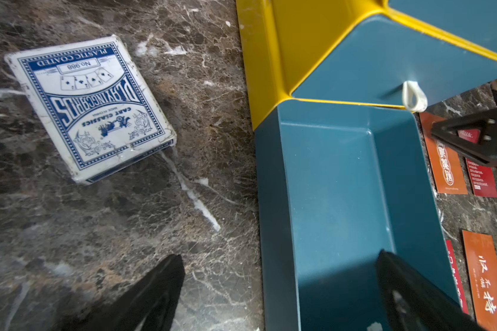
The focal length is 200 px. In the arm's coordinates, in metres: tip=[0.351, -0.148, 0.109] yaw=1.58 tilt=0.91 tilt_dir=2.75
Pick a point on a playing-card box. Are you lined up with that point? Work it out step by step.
Playing-card box: at (89, 108)
Where the gripper would land if lowered vertically: (229, 245)
Error right in the image ~ -0.110 m
Error up in the image ~ 0.088 m
Image right, in the arm's axes = (cos(yaw), sin(yaw)) = (cos(1.58), sin(1.58)) = (-0.009, 1.000)
Image up, in the arm's axes = (-sin(yaw), cos(yaw)) = (-1.000, -0.009)
Move = error right * image right + error up * image up = -0.110 * (-0.009, 1.000) + 0.088 * (-1.000, -0.009) = (-0.087, -0.111) m
New position = tip + move = (0.351, -0.148) + (-0.087, -0.111) = (0.264, -0.259) m
Length of the move = sqrt((-0.087)**2 + (-0.111)**2) = 0.141 m
Lined up (within 0.02 m)? 0.141 >= 0.02, so no
